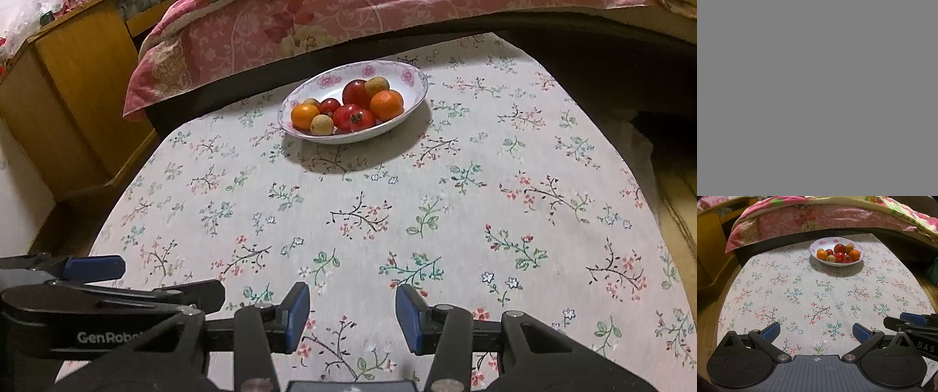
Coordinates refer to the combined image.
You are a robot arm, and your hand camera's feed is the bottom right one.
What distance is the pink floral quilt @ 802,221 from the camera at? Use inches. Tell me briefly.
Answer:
Roughly 14.3in from the viewpoint.
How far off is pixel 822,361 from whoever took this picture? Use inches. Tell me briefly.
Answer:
2.3in from the camera.
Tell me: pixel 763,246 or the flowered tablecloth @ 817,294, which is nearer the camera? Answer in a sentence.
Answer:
It's the flowered tablecloth @ 817,294.
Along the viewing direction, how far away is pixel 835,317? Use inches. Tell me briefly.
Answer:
9.2in, roughly.
